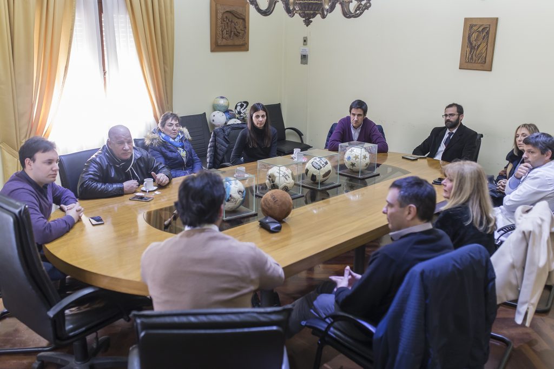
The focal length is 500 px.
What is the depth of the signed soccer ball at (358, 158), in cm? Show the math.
Endpoints: (343, 158), (370, 158)
Physical span ≈ 20.8 cm
Span in pixels = 370 - 343 = 27 px
Depth = focal length · physical span / span in pixels = 500 · 20.8 / 27 = 385.2 cm
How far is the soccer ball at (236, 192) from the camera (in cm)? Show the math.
Endpoints: (231, 177), (232, 210)
Physical span ≈ 20.1 cm
Span in pixels = √((232 - 231)² + (210 - 177)²) = 33 px
Depth = focal length · physical span / span in pixels = 500 · 20.1 / 33 = 304.5 cm
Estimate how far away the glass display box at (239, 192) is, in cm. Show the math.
Endpoints: (243, 169), (243, 218)
Physical span ≈ 30.8 cm
Span in pixels = 218 - 169 = 49 px
Depth = focal length · physical span / span in pixels = 500 · 30.8 / 49 = 314.3 cm
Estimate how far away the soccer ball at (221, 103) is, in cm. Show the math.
Endpoints: (212, 104), (229, 104)
Physical span ≈ 21.7 cm
Span in pixels = 229 - 212 = 17 px
Depth = focal length · physical span / span in pixels = 500 · 21.7 / 17 = 638.2 cm
